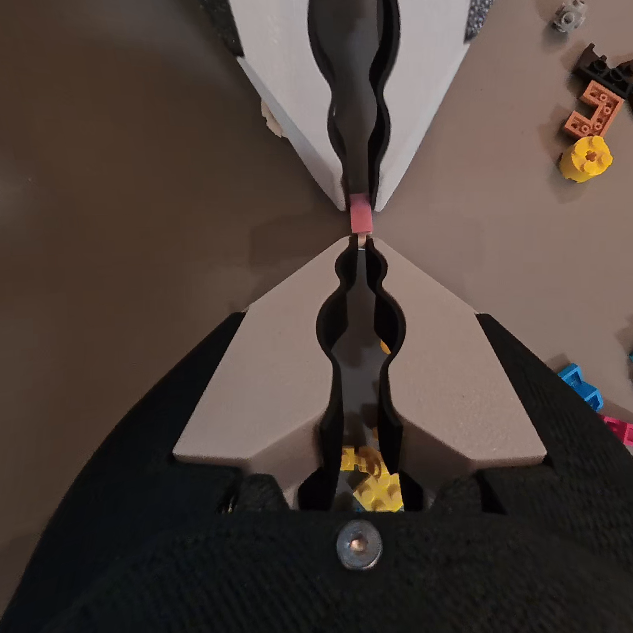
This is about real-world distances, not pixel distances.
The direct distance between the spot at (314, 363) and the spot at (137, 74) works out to 15 cm.
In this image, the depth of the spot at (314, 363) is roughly 8 cm.
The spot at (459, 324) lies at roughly 9 cm from the camera.
